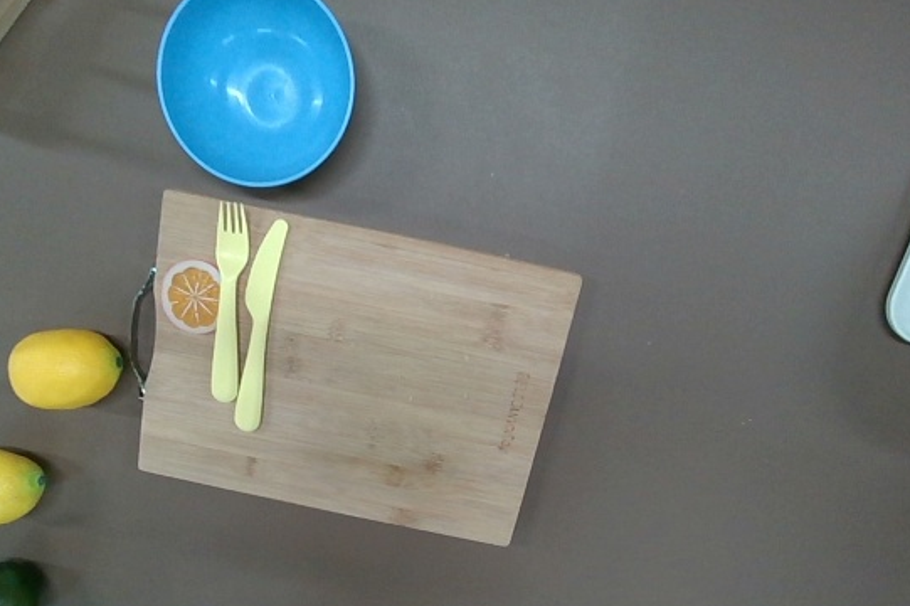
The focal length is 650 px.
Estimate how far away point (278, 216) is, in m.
0.499
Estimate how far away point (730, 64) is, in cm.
46.7
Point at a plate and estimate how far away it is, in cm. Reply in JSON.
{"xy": [254, 68], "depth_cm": 47.1}
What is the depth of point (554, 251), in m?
0.508
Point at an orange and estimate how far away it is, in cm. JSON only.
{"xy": [187, 288], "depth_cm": 51.4}
